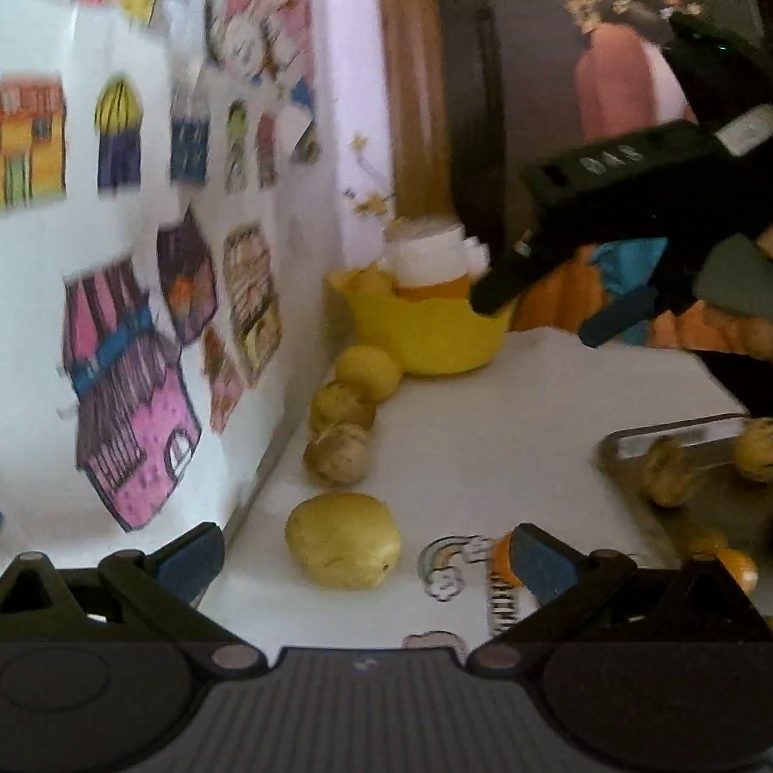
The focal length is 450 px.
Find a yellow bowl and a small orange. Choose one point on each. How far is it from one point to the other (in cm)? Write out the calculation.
Yellow bowl: pixel (431, 336), depth ≈ 42.3 cm
Small orange: pixel (736, 559), depth ≈ 18.3 cm
Difference in the image plane ≈ 22.1 cm
Depth difference = 42.3 - 18.3 = 24.0 cm
Total distance = √(difference in the image plane² + depth difference²) = √(22.1² + 24.0²) = 32.6 cm
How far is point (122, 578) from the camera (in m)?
0.081
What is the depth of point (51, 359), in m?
0.129
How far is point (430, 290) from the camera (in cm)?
43.6
